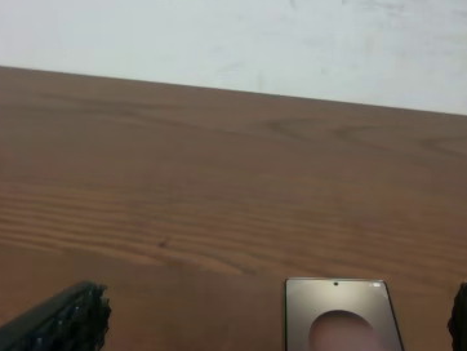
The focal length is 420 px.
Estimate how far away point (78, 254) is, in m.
0.320
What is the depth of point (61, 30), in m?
0.587
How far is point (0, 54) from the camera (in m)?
0.609
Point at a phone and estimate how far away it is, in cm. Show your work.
Position in the image: (345, 346)
Opposite edges: (284, 334), (399, 334)
Size in pixels = 399 - 284 = 115 px
Real size ~ 7.8 cm
Distance = focal length * real size / size in pixels = 420 * 7.8 / 115 = 28.5 cm
